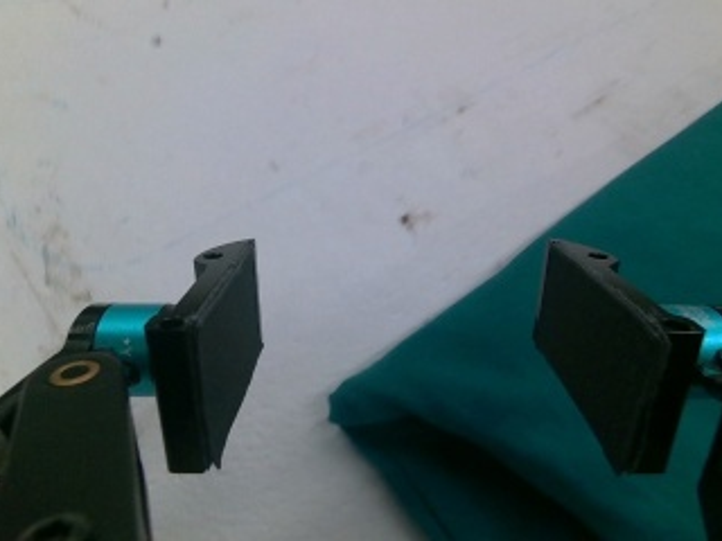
How far away from the viewer does pixel [355, 147] sit? Answer in millimetres. Answer in JSON.
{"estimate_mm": 209}
Find which of pixel [159, 174] and pixel [709, 32] lies farther from the camera. Answer in JSON.
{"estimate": "pixel [709, 32]"}
Pixel [224, 465] closer than pixel [91, 233]? Answer in JSON.
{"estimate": true}
Tell me the distance from the viewpoint to pixel [73, 253]. Answer in millimetres. Answer in JSON.
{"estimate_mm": 164}
Distance, pixel [709, 32] to pixel [210, 107]? Answer in millimetres. Answer in JSON.
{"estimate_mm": 305}
I need to know if pixel [210, 107] is closer than 300 mm to the camera. Answer in JSON.
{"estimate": true}
